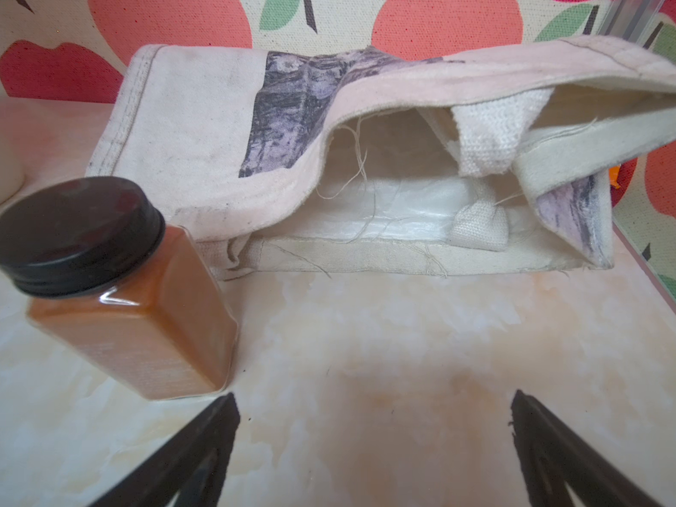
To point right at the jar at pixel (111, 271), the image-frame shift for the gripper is up.
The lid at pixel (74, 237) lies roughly 10.8cm from the fingertips.
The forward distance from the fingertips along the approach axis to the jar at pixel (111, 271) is 1.7cm.
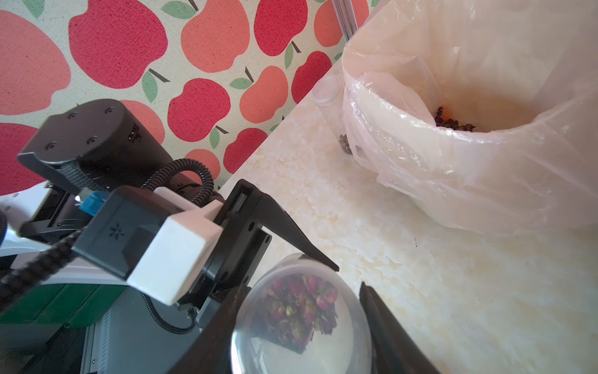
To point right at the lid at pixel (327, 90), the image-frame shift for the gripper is up.
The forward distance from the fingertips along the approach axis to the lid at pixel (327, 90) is 34.2cm.
